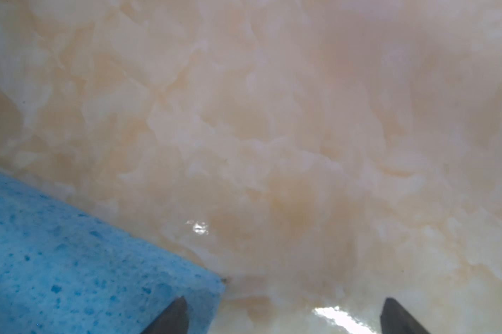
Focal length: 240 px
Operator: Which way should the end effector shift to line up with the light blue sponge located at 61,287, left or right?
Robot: Left
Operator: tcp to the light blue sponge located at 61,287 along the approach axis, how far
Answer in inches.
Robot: Approx. 0.3 inches
